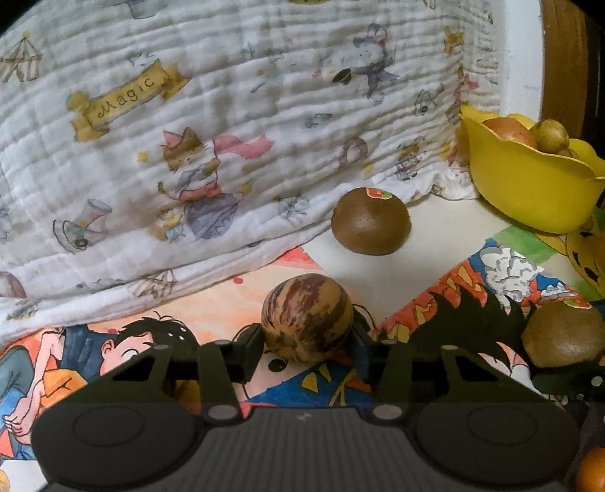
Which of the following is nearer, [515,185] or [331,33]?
[331,33]

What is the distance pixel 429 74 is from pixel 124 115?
0.855 ft

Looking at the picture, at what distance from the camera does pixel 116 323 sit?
6.77 inches

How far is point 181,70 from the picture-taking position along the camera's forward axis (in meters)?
0.12

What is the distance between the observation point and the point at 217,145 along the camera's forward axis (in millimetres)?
156

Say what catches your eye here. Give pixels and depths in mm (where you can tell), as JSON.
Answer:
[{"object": "white printed blanket", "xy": [188, 132], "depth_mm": 142}, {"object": "orange", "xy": [594, 469]}]

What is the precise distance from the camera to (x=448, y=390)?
0.06 metres

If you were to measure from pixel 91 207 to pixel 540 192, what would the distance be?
1.164ft

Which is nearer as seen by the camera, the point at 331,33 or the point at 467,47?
the point at 331,33

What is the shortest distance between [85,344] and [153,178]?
0.435ft

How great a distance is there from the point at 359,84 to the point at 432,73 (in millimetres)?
96

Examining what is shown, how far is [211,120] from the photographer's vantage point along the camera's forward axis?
0.481ft

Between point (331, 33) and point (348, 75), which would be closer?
point (331, 33)

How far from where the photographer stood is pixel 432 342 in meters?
0.15

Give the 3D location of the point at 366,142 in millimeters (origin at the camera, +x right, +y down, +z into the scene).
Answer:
(55, -107, 228)

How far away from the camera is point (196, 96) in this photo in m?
0.13

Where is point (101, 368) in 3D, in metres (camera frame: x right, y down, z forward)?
(-0.142, 0.073, 0.146)

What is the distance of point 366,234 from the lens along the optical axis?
0.695 ft
